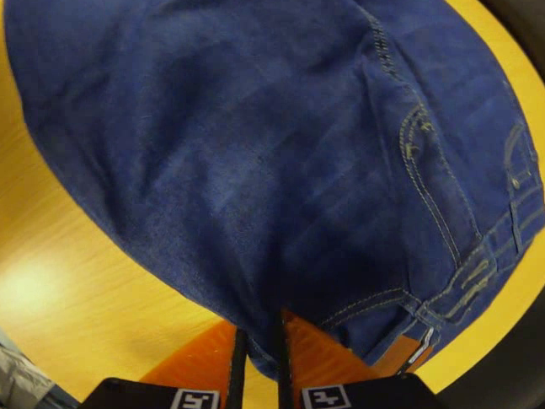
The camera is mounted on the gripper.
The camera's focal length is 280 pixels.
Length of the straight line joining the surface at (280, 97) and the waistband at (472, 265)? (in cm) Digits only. 15.8
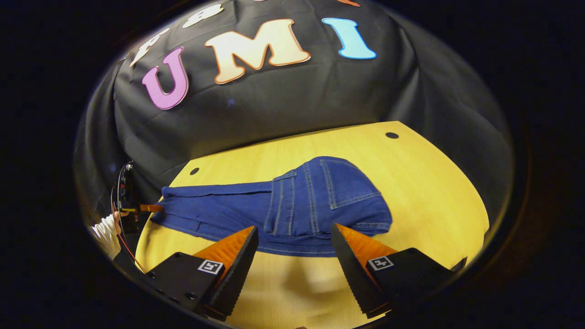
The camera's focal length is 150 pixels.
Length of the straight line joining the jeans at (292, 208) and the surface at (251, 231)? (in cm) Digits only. 14.8
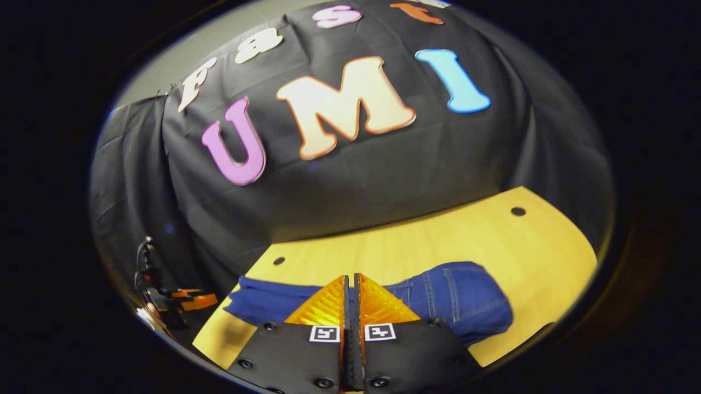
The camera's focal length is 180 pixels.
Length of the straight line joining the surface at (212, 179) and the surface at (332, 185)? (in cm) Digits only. 40.2
